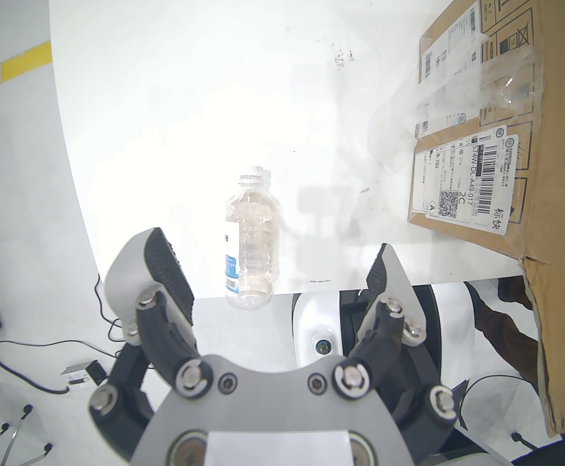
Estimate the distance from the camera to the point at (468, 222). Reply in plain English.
The point at (468, 222) lies at roughly 18.5 centimetres from the camera.

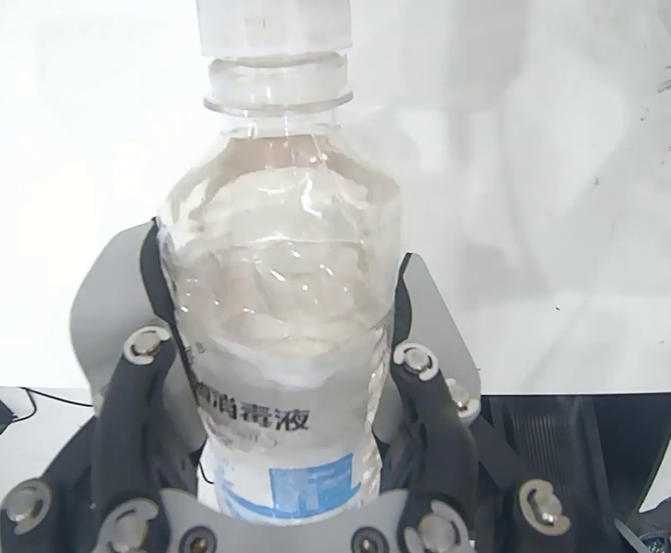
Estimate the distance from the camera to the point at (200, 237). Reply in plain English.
The point at (200, 237) lies at roughly 8.3 centimetres from the camera.

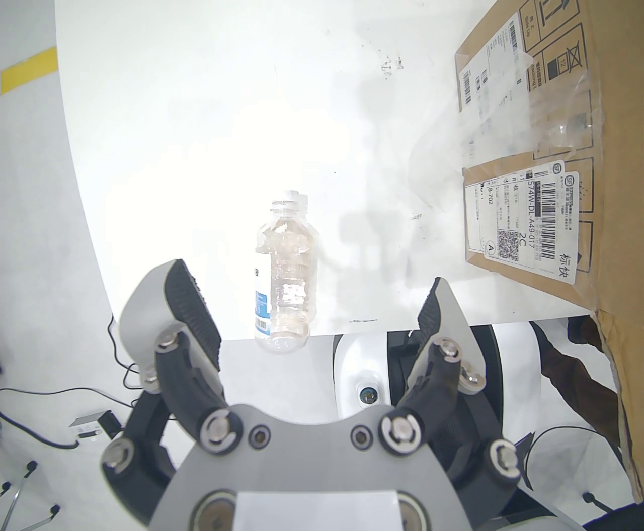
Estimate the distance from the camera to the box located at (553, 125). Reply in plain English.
The box located at (553, 125) lies at roughly 15.2 centimetres from the camera.

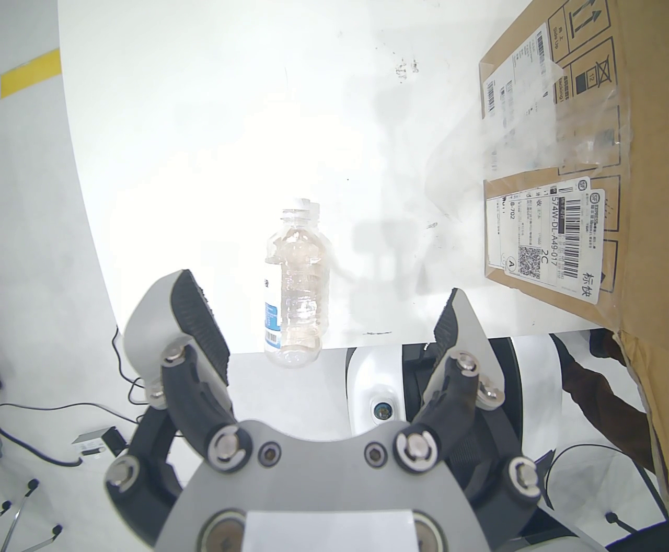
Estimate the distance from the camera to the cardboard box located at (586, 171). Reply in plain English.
The cardboard box located at (586, 171) lies at roughly 14.8 centimetres from the camera.

